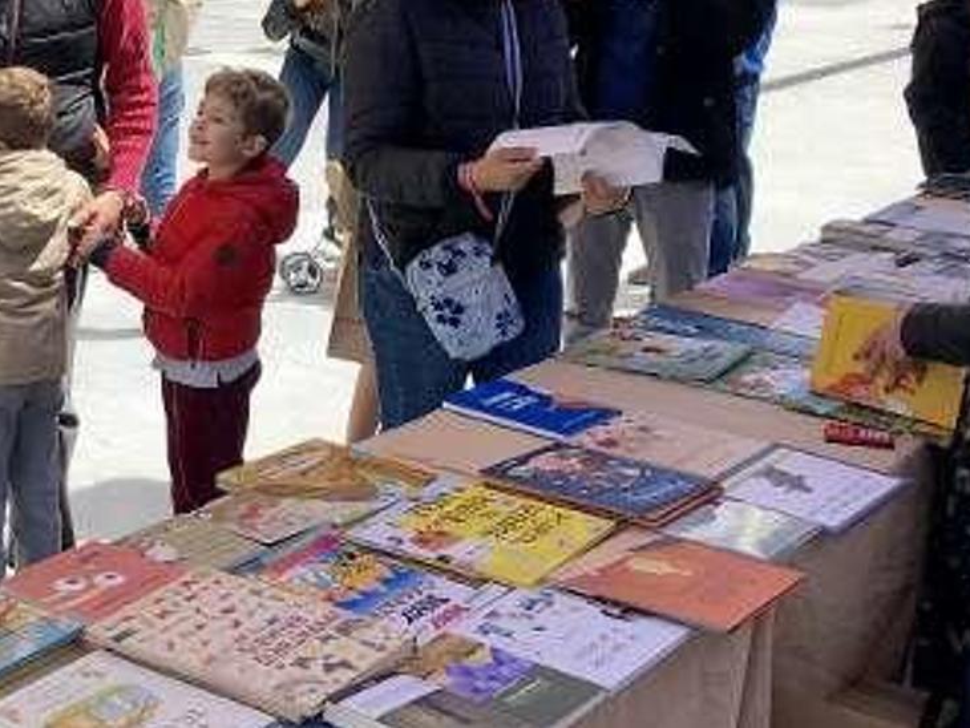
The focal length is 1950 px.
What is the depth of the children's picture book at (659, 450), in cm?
318.8
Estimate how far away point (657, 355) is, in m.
3.73
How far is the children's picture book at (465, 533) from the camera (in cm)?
274.8
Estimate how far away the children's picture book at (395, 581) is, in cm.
255.7
